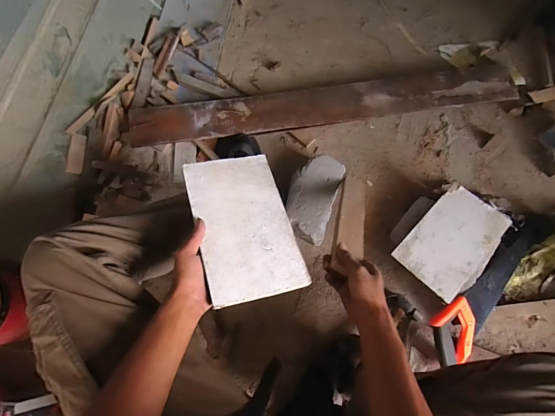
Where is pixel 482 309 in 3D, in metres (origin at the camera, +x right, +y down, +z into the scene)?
(0.449, 0.221, 0.693)

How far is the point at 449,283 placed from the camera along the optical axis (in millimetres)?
669

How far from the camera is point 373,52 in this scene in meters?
0.98

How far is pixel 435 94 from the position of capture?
875mm

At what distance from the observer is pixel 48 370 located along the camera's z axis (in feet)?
1.29

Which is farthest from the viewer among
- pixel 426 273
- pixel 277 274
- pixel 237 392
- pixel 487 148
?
pixel 487 148

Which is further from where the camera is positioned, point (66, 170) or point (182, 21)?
point (182, 21)

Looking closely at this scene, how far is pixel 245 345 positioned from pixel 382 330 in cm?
36.2

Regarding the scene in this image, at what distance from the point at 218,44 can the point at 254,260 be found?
0.80m

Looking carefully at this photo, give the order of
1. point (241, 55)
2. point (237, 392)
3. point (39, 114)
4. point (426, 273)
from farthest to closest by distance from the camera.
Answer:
point (241, 55) > point (39, 114) > point (426, 273) > point (237, 392)

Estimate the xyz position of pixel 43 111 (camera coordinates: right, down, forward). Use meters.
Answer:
(-0.566, -0.234, 0.767)

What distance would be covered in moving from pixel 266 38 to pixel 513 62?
752 mm

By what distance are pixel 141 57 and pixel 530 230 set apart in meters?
1.16

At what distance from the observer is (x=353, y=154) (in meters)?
0.86

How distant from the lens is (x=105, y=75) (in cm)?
88.5

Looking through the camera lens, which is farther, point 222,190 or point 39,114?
point 39,114

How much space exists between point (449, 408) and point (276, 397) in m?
0.34

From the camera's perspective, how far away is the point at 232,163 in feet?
1.83

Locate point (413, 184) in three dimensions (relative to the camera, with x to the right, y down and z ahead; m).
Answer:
(0.359, -0.061, 0.834)

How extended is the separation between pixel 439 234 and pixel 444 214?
0.05 meters

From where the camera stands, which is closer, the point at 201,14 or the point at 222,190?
the point at 222,190

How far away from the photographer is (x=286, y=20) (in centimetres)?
104.2

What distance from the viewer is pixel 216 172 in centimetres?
54.0
